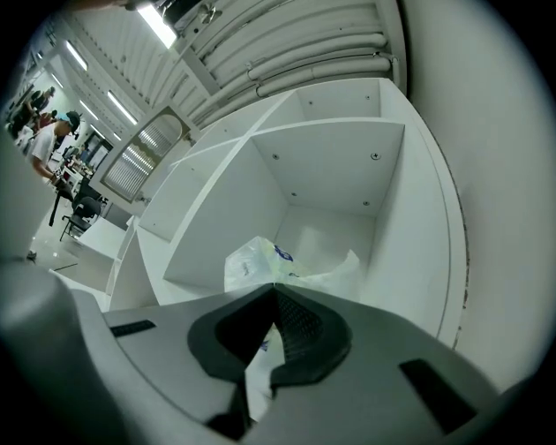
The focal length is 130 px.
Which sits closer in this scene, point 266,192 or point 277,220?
point 266,192

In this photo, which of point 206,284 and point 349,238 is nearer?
point 206,284

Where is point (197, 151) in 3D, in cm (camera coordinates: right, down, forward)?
(-36.0, -31.7, 50.0)

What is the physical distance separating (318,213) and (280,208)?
10.9 cm

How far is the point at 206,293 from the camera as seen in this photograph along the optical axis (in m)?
0.198

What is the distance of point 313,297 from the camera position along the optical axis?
84 mm

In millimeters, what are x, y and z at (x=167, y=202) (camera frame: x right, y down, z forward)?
(-446, -79, 444)

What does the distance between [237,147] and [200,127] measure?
1885 millimetres

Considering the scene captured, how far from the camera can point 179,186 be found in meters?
0.472

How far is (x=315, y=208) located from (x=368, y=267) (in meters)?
0.209

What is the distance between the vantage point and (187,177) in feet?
1.606

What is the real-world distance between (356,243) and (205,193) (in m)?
0.337

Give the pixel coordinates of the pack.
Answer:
[262, 258]

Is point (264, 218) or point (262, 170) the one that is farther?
point (264, 218)

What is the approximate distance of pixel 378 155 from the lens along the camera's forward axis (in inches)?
6.42

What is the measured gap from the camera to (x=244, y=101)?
3.102 feet

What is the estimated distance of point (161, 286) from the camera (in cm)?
14.1

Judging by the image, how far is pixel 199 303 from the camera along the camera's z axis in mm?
68
